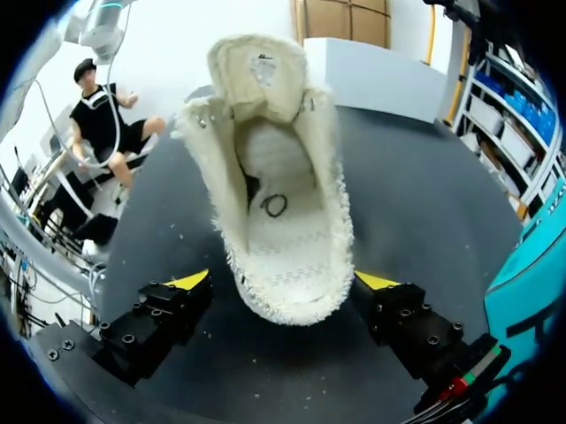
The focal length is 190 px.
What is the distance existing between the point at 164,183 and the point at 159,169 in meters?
0.04

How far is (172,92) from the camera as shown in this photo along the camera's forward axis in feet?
3.79

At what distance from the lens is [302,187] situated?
0.17 m

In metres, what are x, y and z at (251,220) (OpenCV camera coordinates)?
(-0.025, 0.008, 0.148)

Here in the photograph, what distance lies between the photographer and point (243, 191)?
0.15 meters

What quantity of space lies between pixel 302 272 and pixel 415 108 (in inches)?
16.81

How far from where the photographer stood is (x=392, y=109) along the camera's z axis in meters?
0.31

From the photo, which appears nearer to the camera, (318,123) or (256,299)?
(256,299)

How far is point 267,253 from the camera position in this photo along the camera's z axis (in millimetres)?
130

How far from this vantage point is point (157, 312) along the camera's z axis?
58mm

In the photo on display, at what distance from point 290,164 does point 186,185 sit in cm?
12.1

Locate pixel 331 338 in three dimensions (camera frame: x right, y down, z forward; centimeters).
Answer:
(3.2, 8.6, 10.0)

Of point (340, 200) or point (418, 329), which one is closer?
point (418, 329)

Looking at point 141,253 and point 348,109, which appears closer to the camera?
point 141,253

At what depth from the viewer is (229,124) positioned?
152 millimetres

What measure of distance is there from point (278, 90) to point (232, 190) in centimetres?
9.2

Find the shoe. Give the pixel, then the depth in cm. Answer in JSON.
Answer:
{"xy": [279, 203], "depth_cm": 15.7}

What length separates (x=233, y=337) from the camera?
10.3cm
